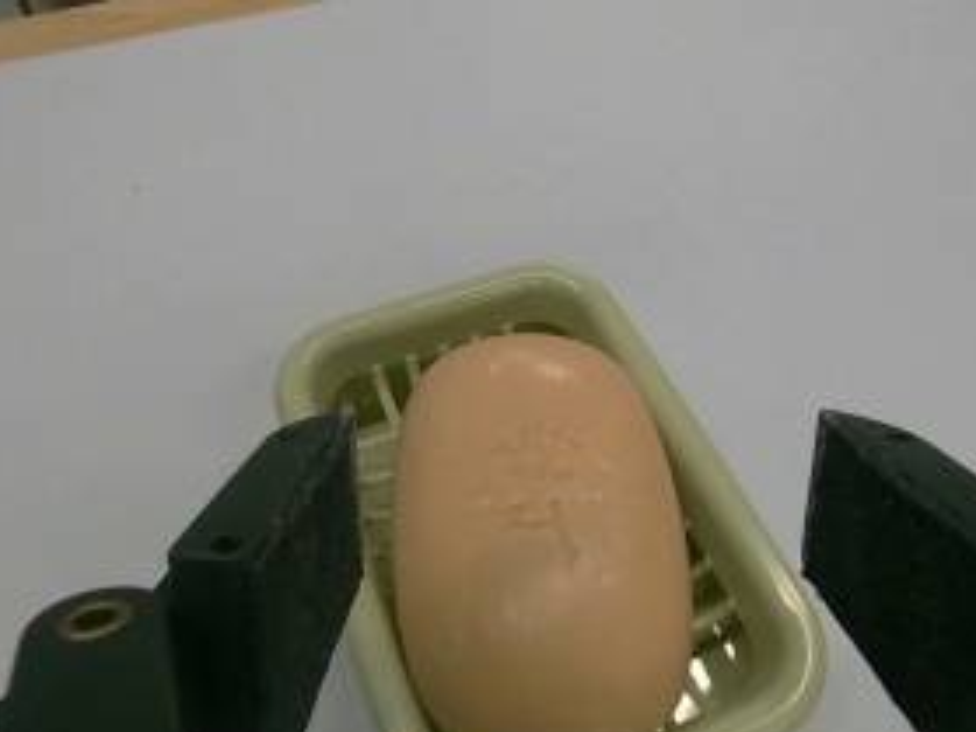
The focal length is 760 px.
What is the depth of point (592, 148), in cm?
26.2
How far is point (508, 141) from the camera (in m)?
0.263
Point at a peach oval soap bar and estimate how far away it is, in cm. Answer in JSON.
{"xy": [543, 555], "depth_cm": 12.9}
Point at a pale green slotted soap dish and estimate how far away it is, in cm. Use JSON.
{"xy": [358, 362], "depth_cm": 18.0}
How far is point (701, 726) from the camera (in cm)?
13.4
